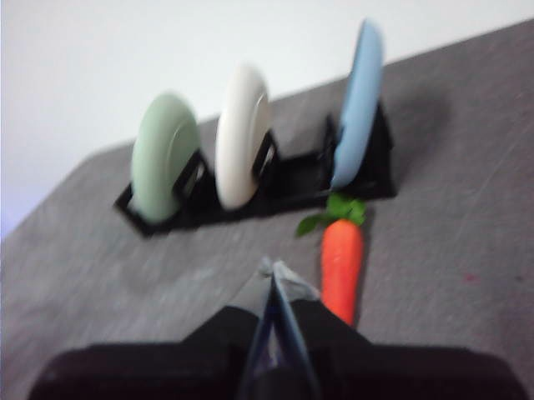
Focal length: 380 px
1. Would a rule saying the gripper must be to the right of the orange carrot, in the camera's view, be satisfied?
No
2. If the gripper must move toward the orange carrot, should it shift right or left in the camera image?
Right
